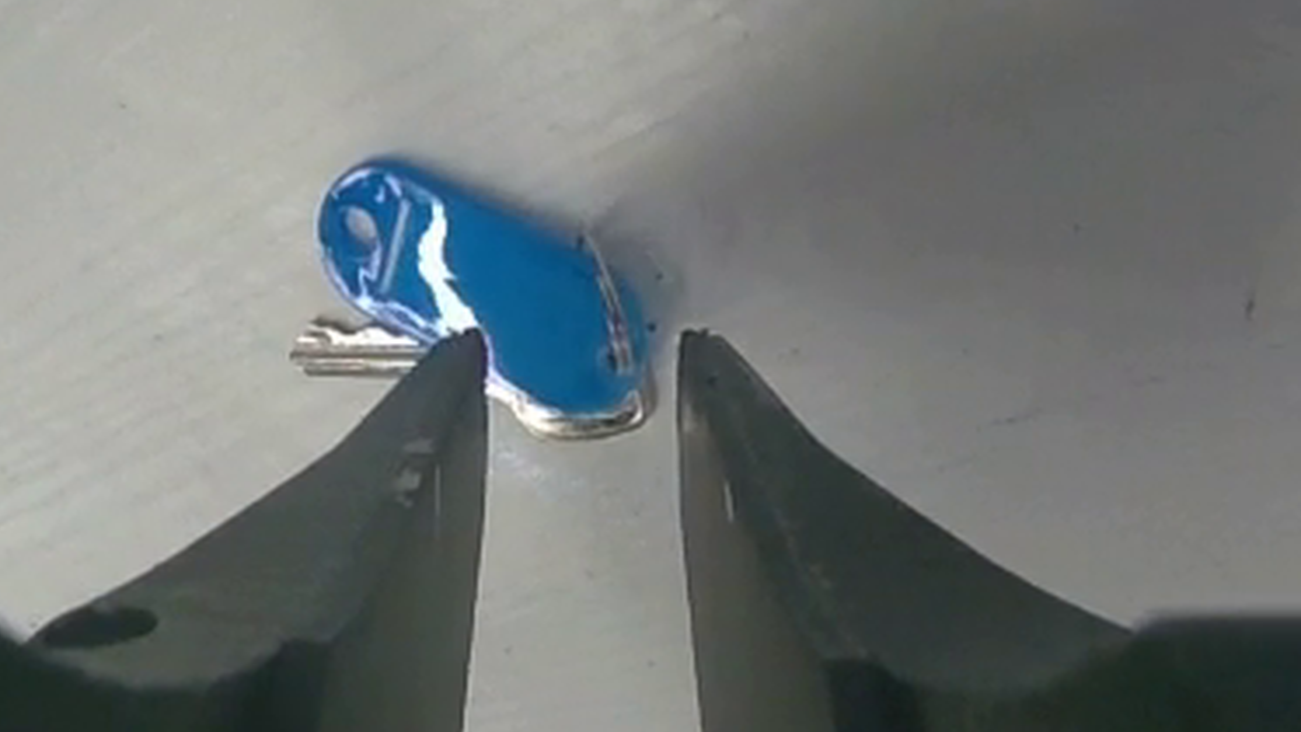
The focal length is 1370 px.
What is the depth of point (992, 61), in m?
0.146
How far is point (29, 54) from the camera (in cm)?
19.4
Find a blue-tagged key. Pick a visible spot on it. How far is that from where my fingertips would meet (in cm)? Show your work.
Where the fingertips would meet: pixel (577, 374), depth ≈ 14.9 cm
Blue-tagged key: pixel (434, 263), depth ≈ 17.7 cm
Forward = object depth − fingertip depth = 17.7 − 14.9 = 2.8 cm
Right of the fingertips ≈ -1.9 cm
Down from the fingertips ≈ -1.1 cm
Total distance = √(forward² + right² + down²) = √(2.8² + (-1.9)² + (-1.1)²) = 3.6 cm
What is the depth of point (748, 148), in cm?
15.9
